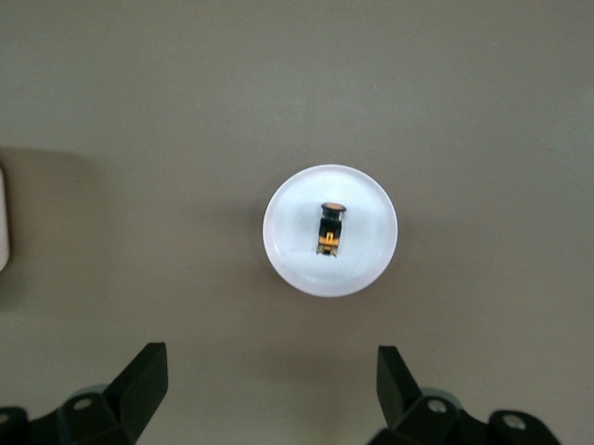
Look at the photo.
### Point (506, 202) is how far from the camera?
49.5 cm

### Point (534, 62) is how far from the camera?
46.2 cm

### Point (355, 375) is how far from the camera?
55.0 cm

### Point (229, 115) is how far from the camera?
49.2 cm

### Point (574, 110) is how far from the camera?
47.0 cm

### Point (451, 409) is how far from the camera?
10.3 cm

